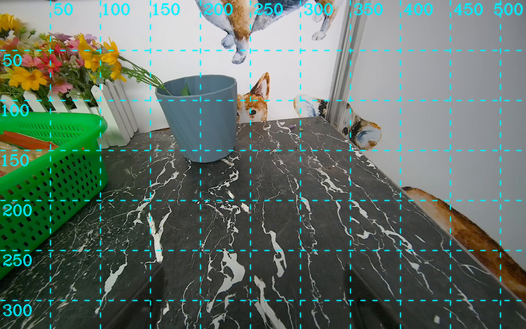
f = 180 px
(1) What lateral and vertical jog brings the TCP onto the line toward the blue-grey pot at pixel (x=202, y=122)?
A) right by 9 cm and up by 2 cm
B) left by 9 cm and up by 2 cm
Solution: B)
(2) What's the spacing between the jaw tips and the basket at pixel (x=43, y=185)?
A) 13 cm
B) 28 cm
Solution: B)
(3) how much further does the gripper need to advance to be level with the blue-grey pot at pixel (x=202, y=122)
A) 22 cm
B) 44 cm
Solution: A)
